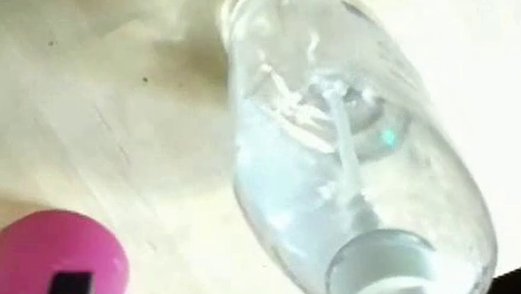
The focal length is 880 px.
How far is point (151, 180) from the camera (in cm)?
47.1
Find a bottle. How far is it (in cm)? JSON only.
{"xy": [354, 184], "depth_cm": 26.7}
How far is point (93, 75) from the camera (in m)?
0.446
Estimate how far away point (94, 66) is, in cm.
44.3
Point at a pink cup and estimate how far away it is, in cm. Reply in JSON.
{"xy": [54, 242], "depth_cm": 45.8}
